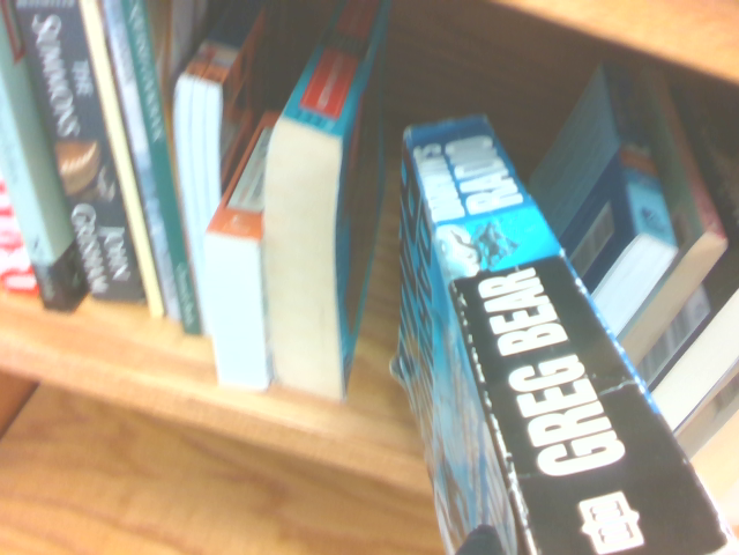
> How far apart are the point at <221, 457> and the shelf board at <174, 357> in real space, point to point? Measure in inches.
about 15 inches
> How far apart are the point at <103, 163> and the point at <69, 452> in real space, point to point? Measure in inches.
about 19 inches
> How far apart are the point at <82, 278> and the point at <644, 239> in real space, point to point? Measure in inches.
about 10 inches
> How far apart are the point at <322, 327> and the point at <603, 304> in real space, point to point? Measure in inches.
about 5 inches
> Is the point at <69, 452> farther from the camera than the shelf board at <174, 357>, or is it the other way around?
the point at <69, 452>
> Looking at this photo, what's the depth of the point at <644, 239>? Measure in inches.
about 10 inches
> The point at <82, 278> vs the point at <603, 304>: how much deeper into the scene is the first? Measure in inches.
about 2 inches
